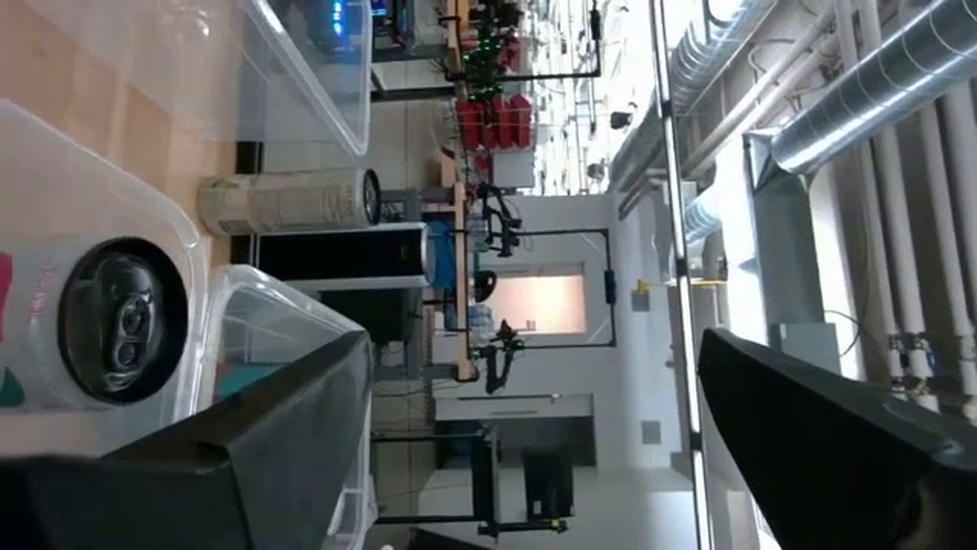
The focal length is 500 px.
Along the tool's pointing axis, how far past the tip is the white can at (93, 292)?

1.5 inches

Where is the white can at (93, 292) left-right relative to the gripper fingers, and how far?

left: 5.0 inches

